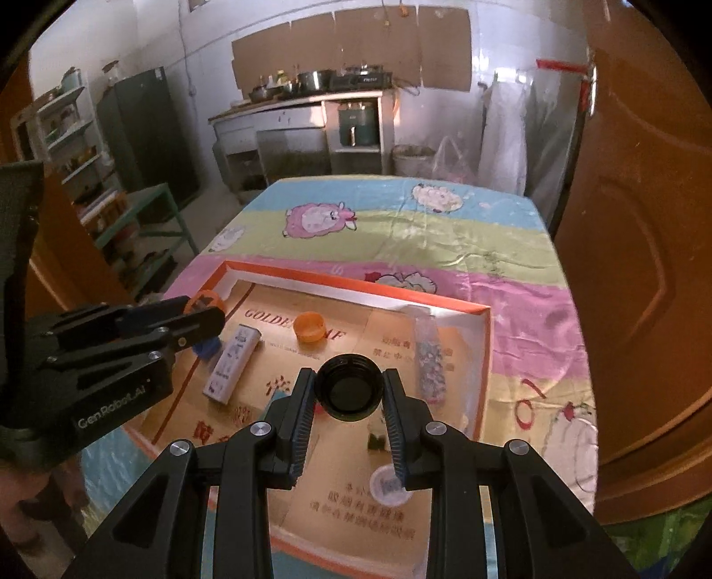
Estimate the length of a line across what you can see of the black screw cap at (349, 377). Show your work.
Actual size ~ 3.1 cm
Endpoints: (349, 353), (349, 422)
Apparent size = 422 - 353 = 69 px
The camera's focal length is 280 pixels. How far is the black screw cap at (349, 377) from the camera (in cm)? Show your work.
Distance from the camera = focal length * actual size / apparent size = 280 * 3.1 / 69 = 12.6 cm
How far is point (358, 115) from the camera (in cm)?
133.1
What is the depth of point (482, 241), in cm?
33.7
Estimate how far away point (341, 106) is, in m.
1.311
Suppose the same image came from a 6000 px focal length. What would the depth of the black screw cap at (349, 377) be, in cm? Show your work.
Distance from the camera = focal length * actual size / apparent size = 6000 * 3.1 / 69 = 269.6 cm
